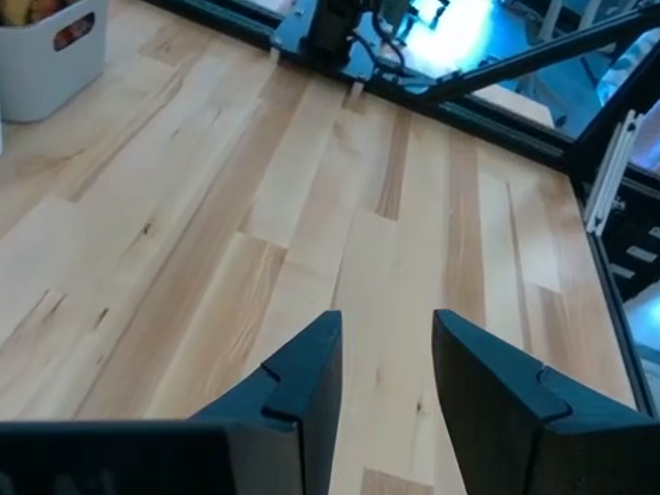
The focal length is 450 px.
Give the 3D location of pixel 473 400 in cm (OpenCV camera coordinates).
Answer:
(2.5, 2.7, 7.8)

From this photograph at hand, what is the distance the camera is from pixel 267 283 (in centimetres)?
33.6

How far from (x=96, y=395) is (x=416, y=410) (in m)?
0.199

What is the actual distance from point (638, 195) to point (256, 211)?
0.533 metres

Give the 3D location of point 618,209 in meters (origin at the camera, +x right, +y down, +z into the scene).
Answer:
(0.406, -0.053, 0.618)

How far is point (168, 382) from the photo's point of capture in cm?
26.8

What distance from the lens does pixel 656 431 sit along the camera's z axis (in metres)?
0.039

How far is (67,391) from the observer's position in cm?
24.9

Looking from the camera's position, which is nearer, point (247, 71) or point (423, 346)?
point (423, 346)

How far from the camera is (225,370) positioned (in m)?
0.284

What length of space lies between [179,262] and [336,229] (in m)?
0.137

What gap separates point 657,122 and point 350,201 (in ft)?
9.068

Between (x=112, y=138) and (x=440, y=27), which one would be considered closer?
(x=112, y=138)

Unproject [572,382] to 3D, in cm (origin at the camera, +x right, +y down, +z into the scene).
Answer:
(3.7, 2.1, 6.7)

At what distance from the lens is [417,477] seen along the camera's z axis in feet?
0.908

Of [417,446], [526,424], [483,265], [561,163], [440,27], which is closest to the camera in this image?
[526,424]

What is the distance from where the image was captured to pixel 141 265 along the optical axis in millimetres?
314

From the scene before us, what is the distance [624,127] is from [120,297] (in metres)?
0.574

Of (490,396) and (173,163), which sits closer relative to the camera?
(490,396)

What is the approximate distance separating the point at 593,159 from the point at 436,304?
0.364 meters

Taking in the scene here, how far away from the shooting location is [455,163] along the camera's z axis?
20.77 inches

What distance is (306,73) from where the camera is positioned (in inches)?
21.63

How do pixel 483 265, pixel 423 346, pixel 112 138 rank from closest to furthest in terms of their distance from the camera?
pixel 423 346
pixel 112 138
pixel 483 265
